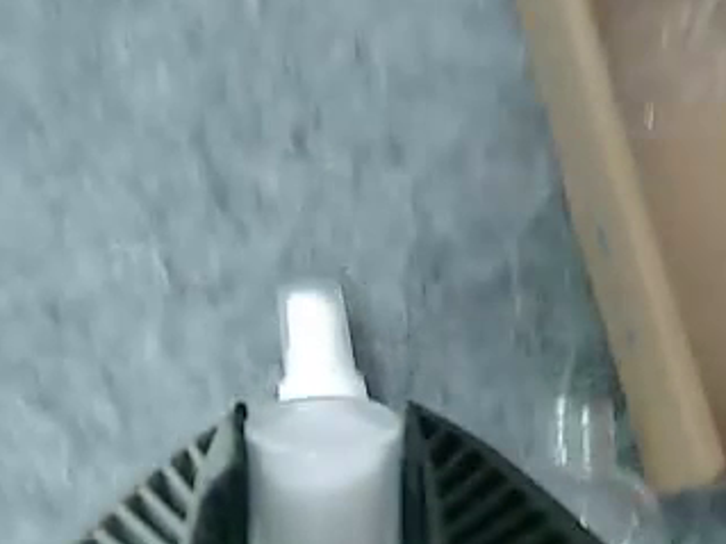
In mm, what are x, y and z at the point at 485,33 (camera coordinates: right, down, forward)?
(33, -63, 275)

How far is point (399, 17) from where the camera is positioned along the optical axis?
27.8cm

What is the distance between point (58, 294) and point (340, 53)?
9.7 cm

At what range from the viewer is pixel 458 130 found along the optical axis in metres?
0.27

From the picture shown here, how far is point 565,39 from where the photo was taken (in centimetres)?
23.9

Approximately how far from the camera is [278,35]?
28.0 cm

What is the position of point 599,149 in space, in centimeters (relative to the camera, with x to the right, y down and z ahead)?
(5.2, -2.7, 22.5)

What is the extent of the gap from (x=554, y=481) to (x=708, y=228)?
0.252ft

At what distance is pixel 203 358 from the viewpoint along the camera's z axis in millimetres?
259

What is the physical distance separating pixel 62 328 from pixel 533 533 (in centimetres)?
18.4

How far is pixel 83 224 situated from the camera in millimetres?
271

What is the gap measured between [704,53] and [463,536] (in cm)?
20.2

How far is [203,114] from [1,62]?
0.191 ft

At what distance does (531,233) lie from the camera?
26.0cm

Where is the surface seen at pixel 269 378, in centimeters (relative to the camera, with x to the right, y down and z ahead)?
(-2.3, 2.7, 25.6)

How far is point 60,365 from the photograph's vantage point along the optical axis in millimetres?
262

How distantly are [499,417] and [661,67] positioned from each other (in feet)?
0.34

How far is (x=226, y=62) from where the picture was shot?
27.9 centimetres
